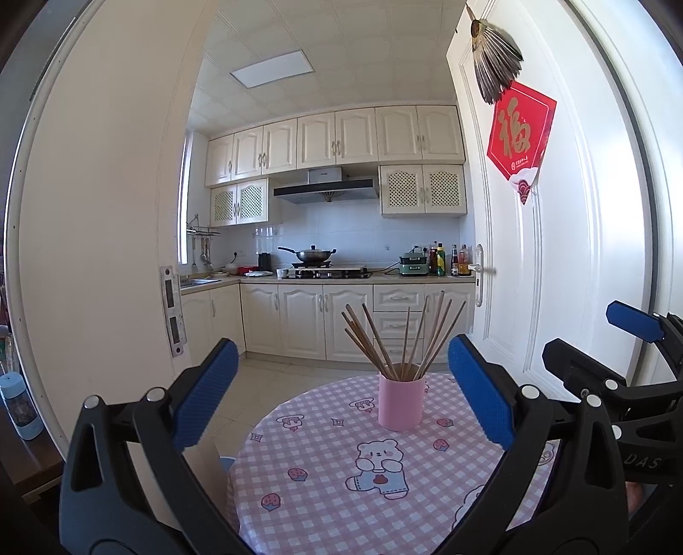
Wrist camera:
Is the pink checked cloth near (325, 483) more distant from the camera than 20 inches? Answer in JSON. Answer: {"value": false}
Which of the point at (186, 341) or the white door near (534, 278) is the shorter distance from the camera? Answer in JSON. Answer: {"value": "point at (186, 341)"}
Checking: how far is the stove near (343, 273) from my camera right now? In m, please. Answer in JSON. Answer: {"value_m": 2.224}
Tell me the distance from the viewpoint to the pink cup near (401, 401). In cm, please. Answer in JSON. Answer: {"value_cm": 38.6}
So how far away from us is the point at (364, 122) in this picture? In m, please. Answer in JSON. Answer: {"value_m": 2.105}
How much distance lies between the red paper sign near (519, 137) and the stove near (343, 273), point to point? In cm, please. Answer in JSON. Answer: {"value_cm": 178.2}
